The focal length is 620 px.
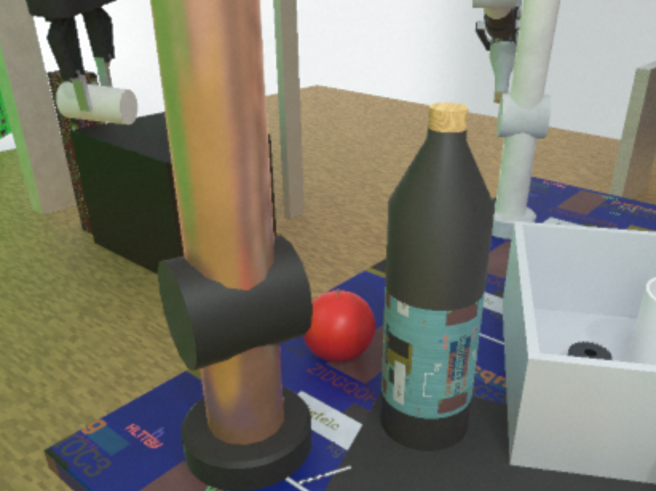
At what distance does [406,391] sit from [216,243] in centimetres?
22.2

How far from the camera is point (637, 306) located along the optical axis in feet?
2.502

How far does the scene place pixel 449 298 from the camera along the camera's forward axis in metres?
0.498

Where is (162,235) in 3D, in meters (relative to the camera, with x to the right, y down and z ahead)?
(-0.687, -0.039, 2.626)

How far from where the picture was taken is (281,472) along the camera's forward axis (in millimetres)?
535

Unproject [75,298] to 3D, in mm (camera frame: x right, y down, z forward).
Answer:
(-1029, 223, 2590)

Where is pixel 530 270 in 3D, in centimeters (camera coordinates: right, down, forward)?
(25.9, 3.2, 77.5)

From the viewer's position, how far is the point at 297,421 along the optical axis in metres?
0.564

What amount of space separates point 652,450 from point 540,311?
29.4 centimetres

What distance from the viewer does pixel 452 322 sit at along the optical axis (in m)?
0.509

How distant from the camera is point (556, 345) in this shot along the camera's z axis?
718 mm

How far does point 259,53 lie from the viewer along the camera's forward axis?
42.2cm

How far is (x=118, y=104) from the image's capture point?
81.6 cm

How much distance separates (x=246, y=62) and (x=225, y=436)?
0.313 metres

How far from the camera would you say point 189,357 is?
19.29 inches
